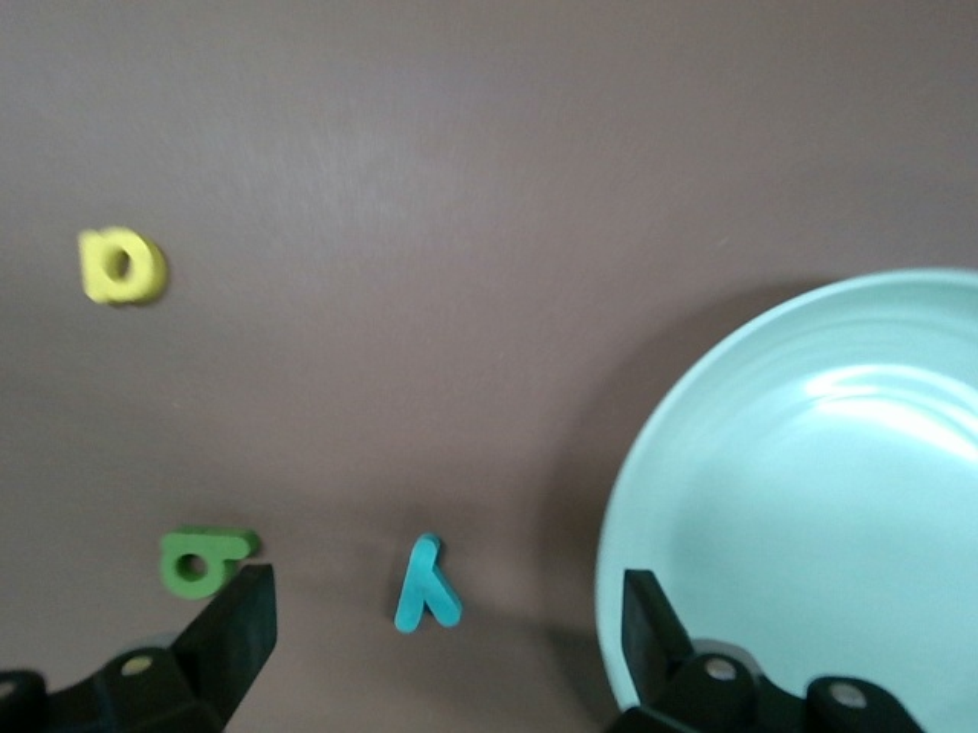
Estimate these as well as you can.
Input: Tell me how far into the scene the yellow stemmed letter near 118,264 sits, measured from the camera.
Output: Estimated at 21.4cm.
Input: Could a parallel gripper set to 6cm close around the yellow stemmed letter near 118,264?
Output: Yes
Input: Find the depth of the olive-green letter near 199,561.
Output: Its depth is about 21.8cm.
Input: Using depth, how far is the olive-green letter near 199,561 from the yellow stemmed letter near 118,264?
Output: roughly 11.3cm
